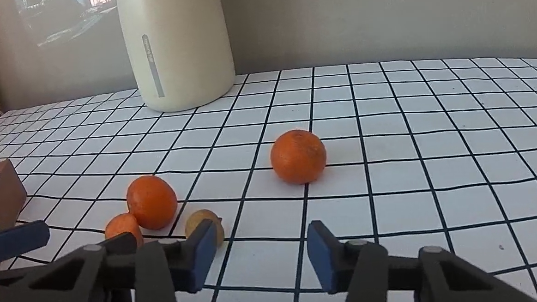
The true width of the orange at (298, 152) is 4.1 centimeters.
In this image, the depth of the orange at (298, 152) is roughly 24.4 centimeters.
